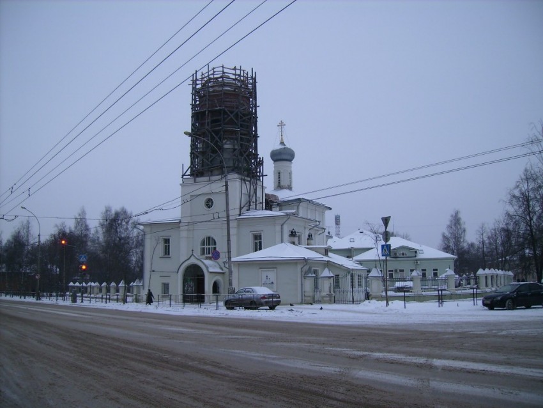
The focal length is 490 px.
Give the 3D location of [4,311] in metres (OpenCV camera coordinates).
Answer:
(-16.12, 6.49, 29.25)

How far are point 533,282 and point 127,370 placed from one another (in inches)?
901

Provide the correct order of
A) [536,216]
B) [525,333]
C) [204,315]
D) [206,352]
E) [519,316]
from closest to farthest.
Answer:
[206,352] < [525,333] < [519,316] < [204,315] < [536,216]

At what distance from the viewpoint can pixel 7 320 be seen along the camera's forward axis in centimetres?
2245

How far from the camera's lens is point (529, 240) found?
133ft

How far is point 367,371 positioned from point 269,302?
20514mm

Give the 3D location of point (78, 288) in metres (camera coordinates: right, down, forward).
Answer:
(-26.94, 11.80, 67.62)

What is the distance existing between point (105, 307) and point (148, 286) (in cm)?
916

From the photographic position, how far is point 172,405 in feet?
22.8

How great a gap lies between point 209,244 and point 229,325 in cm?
2619

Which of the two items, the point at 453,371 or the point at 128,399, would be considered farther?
the point at 453,371

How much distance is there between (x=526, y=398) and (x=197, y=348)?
7.63 meters

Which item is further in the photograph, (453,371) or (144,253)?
(144,253)

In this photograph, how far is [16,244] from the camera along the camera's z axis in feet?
258

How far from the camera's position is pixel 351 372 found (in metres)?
8.94

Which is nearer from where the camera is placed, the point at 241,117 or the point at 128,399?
the point at 128,399

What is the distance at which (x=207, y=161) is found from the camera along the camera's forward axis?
46.1 m

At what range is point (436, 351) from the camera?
448 inches

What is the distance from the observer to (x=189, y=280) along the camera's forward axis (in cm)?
4238

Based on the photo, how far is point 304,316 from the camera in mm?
24250

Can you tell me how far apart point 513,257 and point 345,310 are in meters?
24.8

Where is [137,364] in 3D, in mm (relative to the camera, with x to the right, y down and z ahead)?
(-2792, 3335, 10070)

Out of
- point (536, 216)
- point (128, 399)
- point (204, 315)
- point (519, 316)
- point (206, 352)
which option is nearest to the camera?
point (128, 399)
